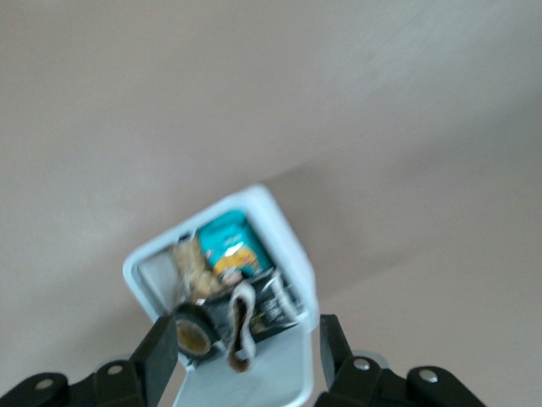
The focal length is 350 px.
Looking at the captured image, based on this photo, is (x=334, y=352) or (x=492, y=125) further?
(x=492, y=125)

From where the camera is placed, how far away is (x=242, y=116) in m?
0.41

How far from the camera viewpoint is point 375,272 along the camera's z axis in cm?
42.5

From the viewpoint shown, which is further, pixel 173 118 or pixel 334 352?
pixel 173 118

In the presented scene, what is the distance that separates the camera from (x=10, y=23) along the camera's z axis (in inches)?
16.47

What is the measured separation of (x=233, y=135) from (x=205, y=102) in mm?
52

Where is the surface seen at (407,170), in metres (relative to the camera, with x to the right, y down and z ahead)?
(0.158, -0.038, 0.398)

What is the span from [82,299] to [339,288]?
0.35 m

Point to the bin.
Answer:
(291, 247)

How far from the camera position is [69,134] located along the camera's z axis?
43.7 centimetres

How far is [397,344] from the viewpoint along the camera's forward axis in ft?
1.44

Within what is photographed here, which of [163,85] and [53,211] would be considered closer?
[163,85]

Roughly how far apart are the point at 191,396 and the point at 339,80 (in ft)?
1.16

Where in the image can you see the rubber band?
[242, 332]

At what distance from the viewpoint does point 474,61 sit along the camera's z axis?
0.37 metres

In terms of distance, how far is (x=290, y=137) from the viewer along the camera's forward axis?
0.41 meters

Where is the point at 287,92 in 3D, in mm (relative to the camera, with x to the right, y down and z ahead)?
(20, -129, 398)

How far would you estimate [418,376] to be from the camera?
0.337 ft

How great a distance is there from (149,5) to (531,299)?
570 mm
